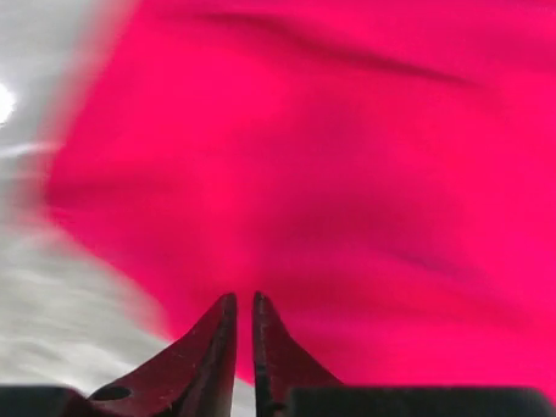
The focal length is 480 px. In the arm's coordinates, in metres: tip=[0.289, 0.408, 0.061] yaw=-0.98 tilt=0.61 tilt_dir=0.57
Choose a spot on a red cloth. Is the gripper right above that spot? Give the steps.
Red cloth: pixel (390, 144)
Where the gripper would land: (246, 277)
Error right in the picture: about 0.050 m
Error up in the picture: about 0.049 m
Picture right, in the arm's axes = (cos(yaw), sin(yaw)) = (cos(-0.98), sin(-0.98)) = (0.557, -0.830)
Picture up, in the arm's axes = (-sin(yaw), cos(yaw)) = (0.830, 0.557)
Move = error right * picture right + error up * picture up = 0.050 * (0.557, -0.830) + 0.049 * (0.830, 0.557) = (0.069, -0.014) m
Goal = tip + move = (0.289, 0.408) + (0.069, -0.014) = (0.358, 0.394) m
Distance to move = sqrt(0.069^2 + (-0.014)^2) = 0.070 m
Lined up (within 0.02 m)? 0.070 >= 0.02, so no
